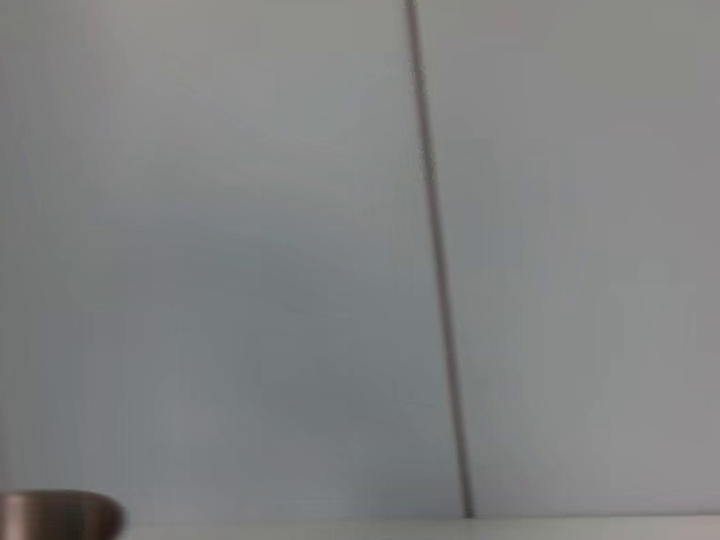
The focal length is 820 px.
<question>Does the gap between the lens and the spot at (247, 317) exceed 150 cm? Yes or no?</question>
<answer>no</answer>
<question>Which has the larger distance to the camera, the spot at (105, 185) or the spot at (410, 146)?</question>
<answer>Looks like the spot at (105, 185).</answer>
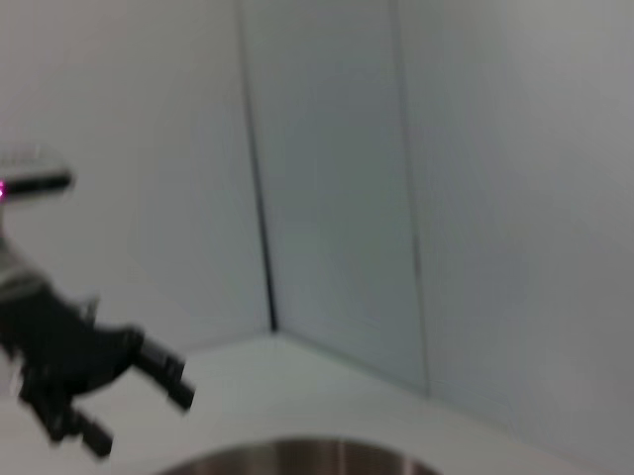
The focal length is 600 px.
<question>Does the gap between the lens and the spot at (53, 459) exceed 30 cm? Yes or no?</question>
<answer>yes</answer>
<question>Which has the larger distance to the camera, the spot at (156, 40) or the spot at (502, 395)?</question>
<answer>Looks like the spot at (156, 40).</answer>
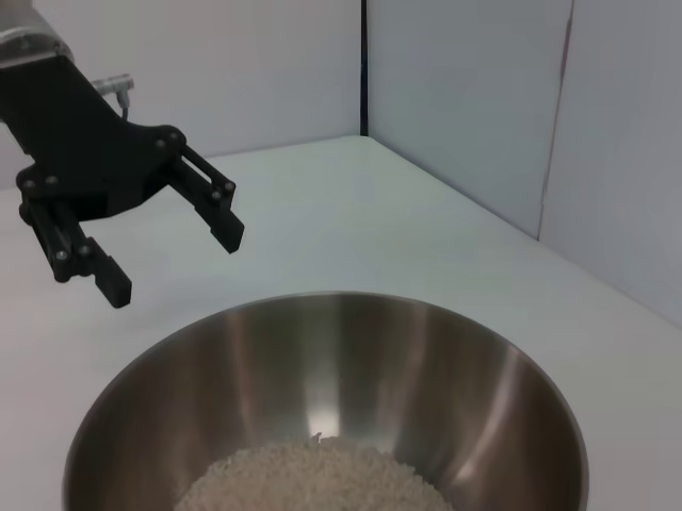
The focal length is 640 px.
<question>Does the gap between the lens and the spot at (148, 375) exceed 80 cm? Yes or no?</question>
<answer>no</answer>
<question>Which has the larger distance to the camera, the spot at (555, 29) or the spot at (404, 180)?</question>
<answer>Looks like the spot at (404, 180).</answer>
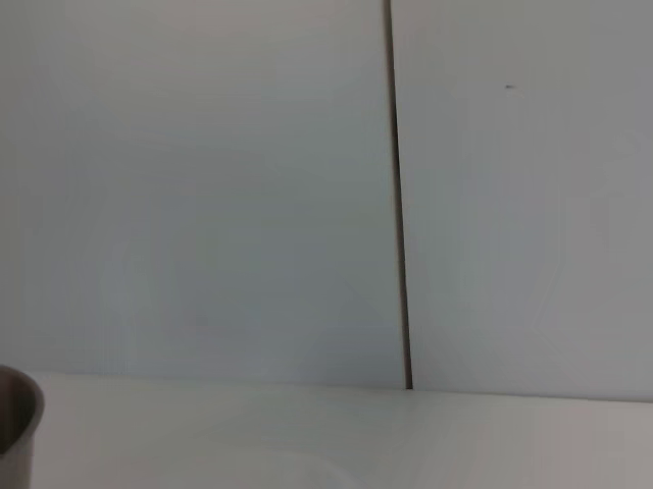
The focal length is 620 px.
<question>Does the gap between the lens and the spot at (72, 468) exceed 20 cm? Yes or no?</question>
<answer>yes</answer>
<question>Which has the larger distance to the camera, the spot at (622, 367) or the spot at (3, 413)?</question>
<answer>Looks like the spot at (622, 367).</answer>
